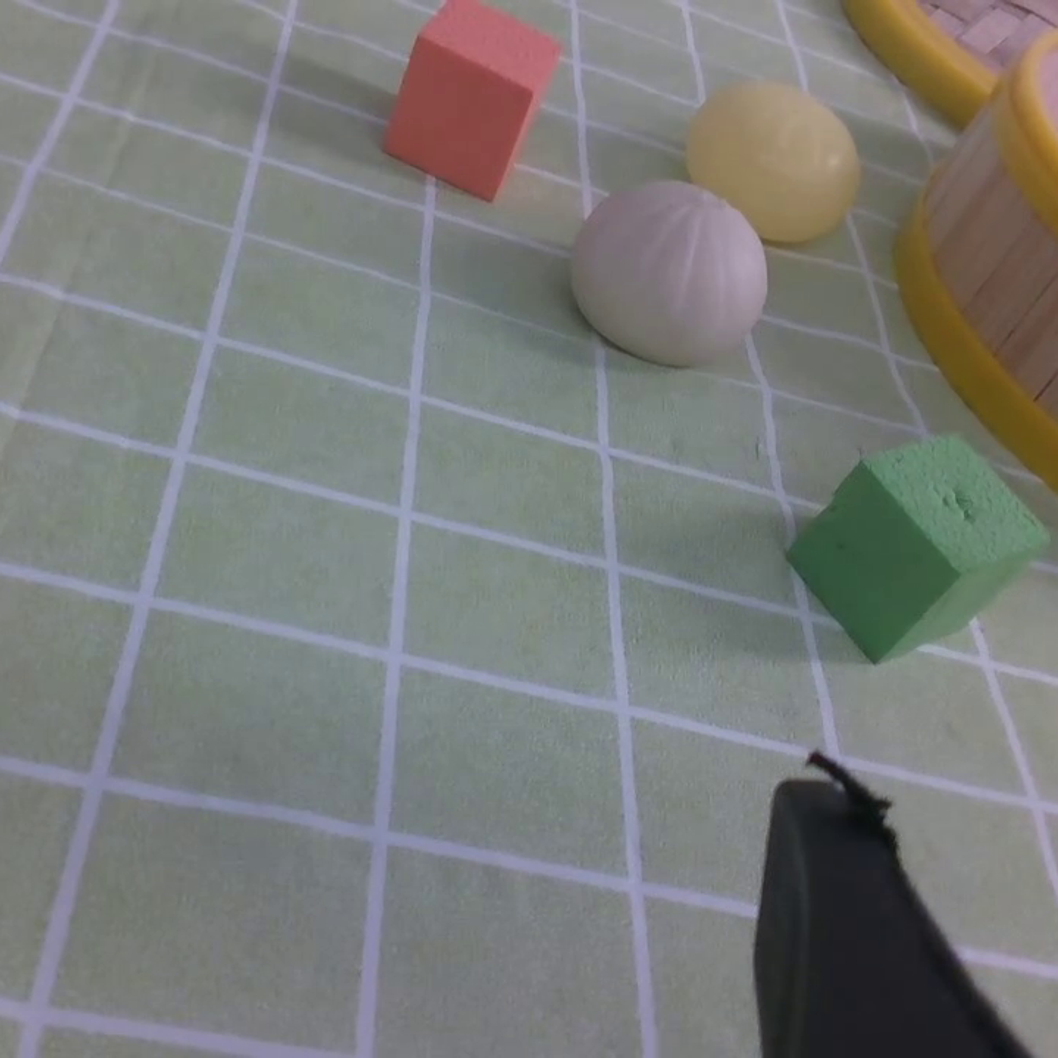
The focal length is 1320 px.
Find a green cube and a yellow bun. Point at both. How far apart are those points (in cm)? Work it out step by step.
Green cube: at (923, 538), depth ≈ 28.0 cm
Yellow bun: at (773, 159), depth ≈ 38.7 cm
Offset in the image plane ≈ 11.1 cm
Depth offset = 38.7 - 28.0 = 10.7 cm
Straight-line distance = sqrt(offset in the image plane^2 + depth offset^2) = sqrt(11.1^2 + 10.7^2) = 15.4 cm
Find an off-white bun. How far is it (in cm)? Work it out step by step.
Position in the image: (669, 252)
Edge pixels: (581, 228), (758, 316)
Apparent span = sqrt((758 - 581)^2 + (316 - 228)^2) = 198 px
Actual span ≈ 5.1 cm
Depth = focal length * actual span / apparent span = 1320 * 5.1 / 198 = 34.0 cm
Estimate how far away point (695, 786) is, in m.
0.256
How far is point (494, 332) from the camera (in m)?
0.334
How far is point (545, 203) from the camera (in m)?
0.384
